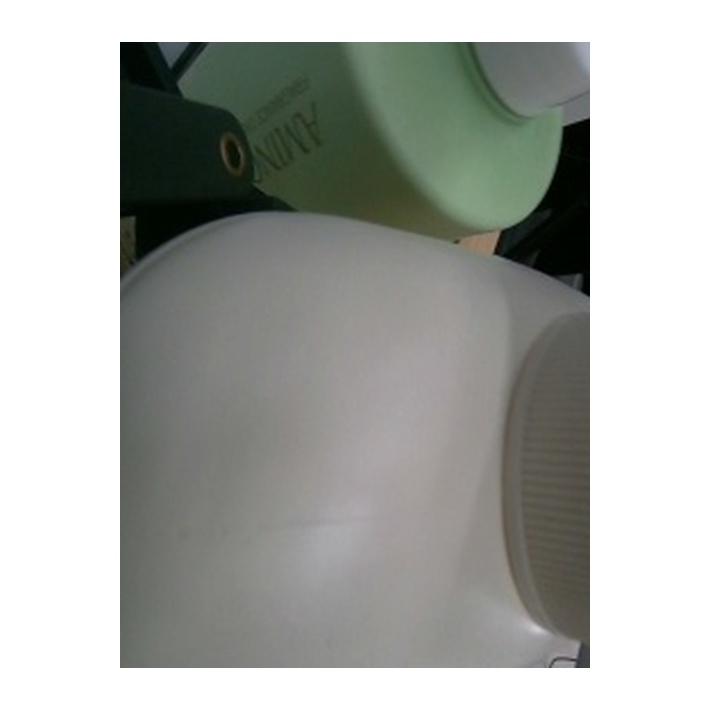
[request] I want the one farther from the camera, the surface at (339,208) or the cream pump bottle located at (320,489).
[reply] The surface at (339,208)
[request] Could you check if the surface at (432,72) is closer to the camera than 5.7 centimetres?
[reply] No
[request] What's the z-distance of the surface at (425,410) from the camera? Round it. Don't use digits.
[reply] Six centimetres
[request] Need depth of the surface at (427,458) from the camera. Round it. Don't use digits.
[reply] Six centimetres
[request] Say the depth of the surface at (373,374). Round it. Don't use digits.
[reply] Six centimetres
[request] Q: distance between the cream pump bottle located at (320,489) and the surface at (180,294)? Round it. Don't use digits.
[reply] Three centimetres
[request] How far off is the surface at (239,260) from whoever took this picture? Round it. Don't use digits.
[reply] Seven centimetres
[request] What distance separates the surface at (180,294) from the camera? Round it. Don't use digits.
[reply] Six centimetres
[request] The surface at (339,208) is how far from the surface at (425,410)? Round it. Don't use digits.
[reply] Seven centimetres
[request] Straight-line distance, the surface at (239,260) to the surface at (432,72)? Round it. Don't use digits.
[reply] Six centimetres
